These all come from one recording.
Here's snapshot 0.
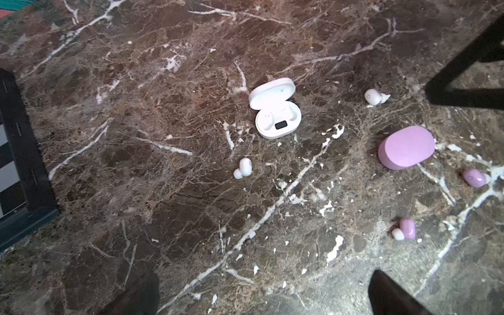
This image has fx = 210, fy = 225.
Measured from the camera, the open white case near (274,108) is 10.9 in away.
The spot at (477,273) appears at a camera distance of 8.7 in.
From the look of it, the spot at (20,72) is 14.1 in from the camera.
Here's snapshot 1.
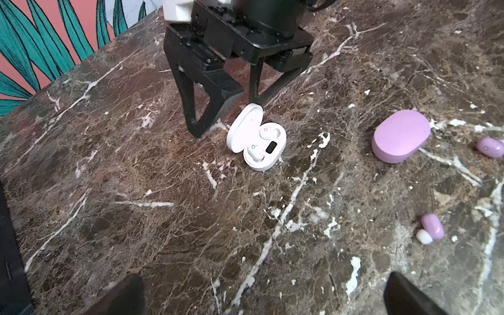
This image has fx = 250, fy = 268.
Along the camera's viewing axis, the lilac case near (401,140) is 9.6 in out.
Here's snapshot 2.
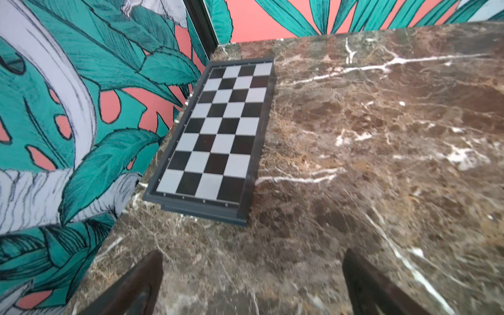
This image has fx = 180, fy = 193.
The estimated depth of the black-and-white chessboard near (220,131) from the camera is 9.8 in.
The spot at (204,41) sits 18.0 in from the camera.
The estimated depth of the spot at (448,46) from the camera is 10.9 in.
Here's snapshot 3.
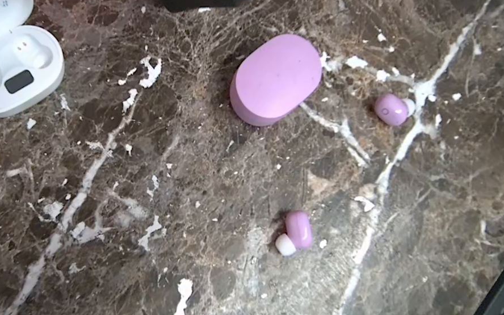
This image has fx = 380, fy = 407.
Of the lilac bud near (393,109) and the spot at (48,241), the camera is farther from the lilac bud near (393,109).
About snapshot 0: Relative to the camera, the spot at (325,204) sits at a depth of 10.2 in.
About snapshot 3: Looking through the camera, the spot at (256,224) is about 9.5 in away.
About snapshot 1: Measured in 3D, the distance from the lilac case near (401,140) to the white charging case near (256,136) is 6.0 in.
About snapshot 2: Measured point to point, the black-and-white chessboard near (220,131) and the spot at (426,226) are 9.4 in apart.
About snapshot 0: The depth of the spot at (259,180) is 10.8 in.
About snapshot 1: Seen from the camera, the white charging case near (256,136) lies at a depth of 11.4 in.
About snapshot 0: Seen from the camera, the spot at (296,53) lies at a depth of 12.6 in.
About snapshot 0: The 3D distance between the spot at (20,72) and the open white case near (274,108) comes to 16.2 in.
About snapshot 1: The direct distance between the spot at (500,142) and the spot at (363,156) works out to 5.0 in.
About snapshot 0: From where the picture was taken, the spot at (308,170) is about 10.7 in away.
